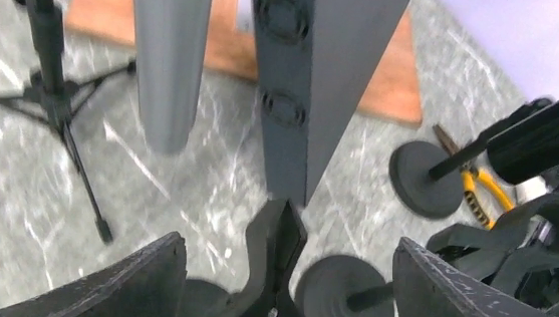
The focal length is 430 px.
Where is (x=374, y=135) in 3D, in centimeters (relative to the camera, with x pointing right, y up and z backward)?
(12.4, 2.9, -55.7)

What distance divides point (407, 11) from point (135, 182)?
0.505m

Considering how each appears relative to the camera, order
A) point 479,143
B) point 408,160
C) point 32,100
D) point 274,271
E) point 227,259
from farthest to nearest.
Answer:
point 408,160 > point 479,143 > point 227,259 > point 32,100 > point 274,271

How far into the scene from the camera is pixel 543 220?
10.27 inches

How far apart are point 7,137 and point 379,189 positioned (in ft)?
1.270

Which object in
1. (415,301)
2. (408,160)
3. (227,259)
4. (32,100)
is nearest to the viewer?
(415,301)

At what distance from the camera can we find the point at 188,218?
0.421 meters

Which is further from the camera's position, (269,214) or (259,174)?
(259,174)

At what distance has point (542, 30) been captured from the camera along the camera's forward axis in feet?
2.287

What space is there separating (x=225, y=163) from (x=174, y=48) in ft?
0.890

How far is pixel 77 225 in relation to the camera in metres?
0.383

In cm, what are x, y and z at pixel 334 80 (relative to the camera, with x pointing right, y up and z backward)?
(4.7, 6.5, -36.8)

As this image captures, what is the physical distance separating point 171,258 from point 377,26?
1.366ft

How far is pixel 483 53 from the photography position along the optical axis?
2.427ft

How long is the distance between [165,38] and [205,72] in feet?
1.047

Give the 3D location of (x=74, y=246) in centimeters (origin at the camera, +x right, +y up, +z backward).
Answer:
(-17.4, -7.5, -37.5)

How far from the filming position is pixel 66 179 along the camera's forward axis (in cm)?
39.8

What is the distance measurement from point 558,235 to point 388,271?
230 mm

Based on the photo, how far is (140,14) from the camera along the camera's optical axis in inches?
7.47

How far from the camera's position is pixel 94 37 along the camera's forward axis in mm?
468

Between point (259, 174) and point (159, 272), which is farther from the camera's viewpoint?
point (259, 174)

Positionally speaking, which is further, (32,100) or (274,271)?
(32,100)

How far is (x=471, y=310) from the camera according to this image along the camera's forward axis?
0.079 m
